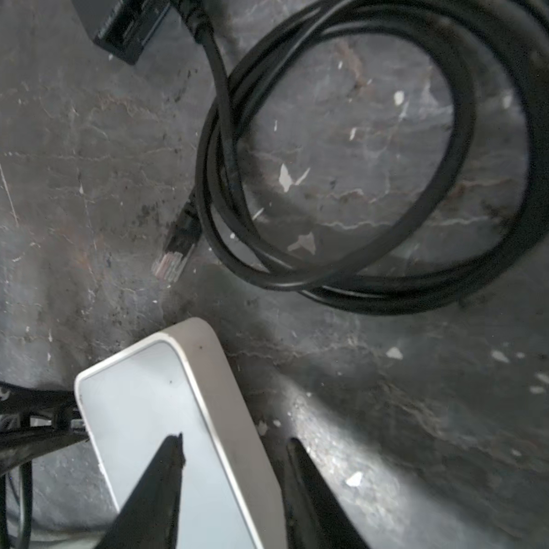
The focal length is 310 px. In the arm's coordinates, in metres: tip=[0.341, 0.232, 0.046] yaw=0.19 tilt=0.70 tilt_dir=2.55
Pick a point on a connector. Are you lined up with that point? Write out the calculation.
Connector: at (185, 233)
Going straight down, the gripper lands at: (272, 409)
Error right in the picture ~ -0.035 m
Error up in the picture ~ 0.067 m
Picture right, in the arm's axes = (cos(yaw), sin(yaw)) = (cos(0.19), sin(0.19)) = (0.982, 0.189)
Picture up, in the arm's axes = (-sin(yaw), cos(yaw)) = (-0.189, 0.982)
Move = error right * picture right + error up * picture up = -0.035 * (0.982, 0.189) + 0.067 * (-0.189, 0.982) = (-0.047, 0.059) m
Goal = tip + move = (0.341, 0.232) + (-0.047, 0.059) = (0.294, 0.291) m
Distance to move = sqrt((-0.047)**2 + 0.059**2) = 0.075 m
Lined up (within 0.02 m)? 0.075 >= 0.02, so no
